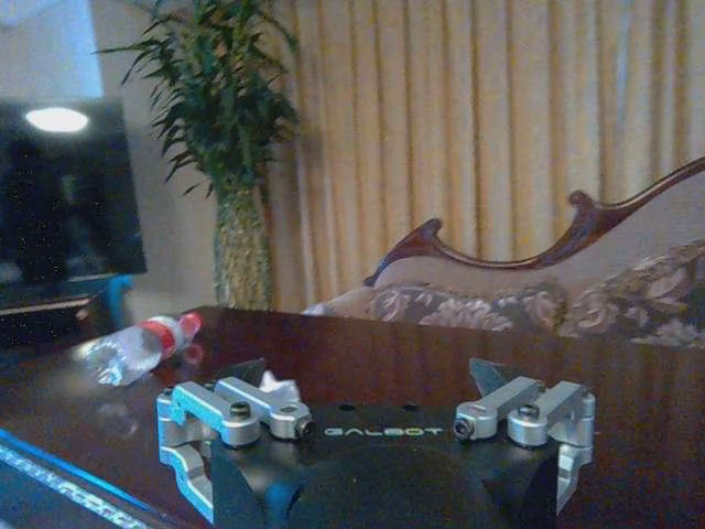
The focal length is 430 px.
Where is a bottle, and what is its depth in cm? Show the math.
Location: (138, 347)
Opposite edges: (131, 326), (148, 371)
Span in the image = √((148 − 131)² + (371 − 326)²) = 48 px
Physical span ≈ 5.9 cm
Depth = focal length × physical span / span in the image = 430 × 5.9 / 48 = 52.9 cm
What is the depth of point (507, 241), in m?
2.189
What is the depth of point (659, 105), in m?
1.786
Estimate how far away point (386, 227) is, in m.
2.518
